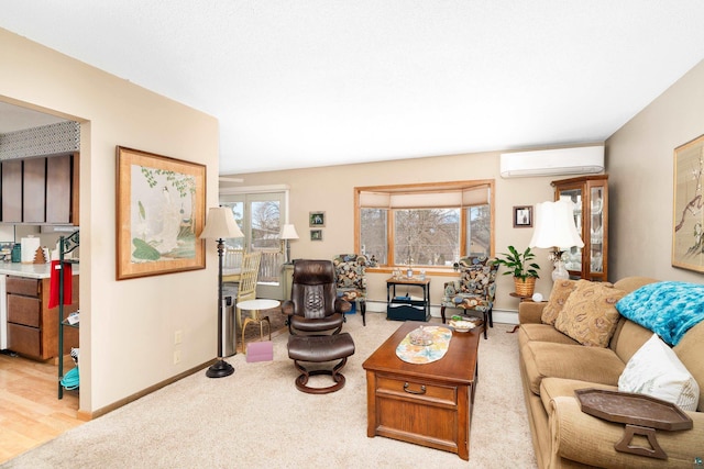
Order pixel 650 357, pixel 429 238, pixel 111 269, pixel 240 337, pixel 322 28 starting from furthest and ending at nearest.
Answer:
pixel 429 238
pixel 240 337
pixel 111 269
pixel 322 28
pixel 650 357

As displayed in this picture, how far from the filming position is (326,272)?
416cm

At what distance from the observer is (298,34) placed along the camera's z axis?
81.1 inches

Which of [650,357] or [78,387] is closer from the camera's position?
[650,357]

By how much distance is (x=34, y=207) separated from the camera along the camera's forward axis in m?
3.80

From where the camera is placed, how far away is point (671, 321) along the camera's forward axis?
1.93m

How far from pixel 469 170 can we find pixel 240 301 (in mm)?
3762

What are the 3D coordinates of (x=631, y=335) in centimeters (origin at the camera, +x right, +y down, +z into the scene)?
(187, 67, 229)

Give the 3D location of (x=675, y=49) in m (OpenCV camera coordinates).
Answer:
(2.11, -1.20, 2.24)

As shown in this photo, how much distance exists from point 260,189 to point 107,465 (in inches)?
205

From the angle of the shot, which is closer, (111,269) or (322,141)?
(111,269)

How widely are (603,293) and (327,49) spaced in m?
2.75

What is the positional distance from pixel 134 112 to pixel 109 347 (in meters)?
1.84

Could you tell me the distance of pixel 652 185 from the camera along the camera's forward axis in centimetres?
314

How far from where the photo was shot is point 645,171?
10.8 ft

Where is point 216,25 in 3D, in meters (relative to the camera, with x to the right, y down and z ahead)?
(-0.78, -1.20, 1.97)

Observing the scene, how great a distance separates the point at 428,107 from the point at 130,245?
2.84 meters

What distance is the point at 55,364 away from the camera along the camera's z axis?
3.52m

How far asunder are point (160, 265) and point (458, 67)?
286 cm

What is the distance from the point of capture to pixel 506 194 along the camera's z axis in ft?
16.5

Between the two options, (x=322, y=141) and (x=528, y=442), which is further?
(x=322, y=141)

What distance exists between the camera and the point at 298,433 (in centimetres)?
229

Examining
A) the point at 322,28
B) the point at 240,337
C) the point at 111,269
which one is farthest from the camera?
the point at 240,337
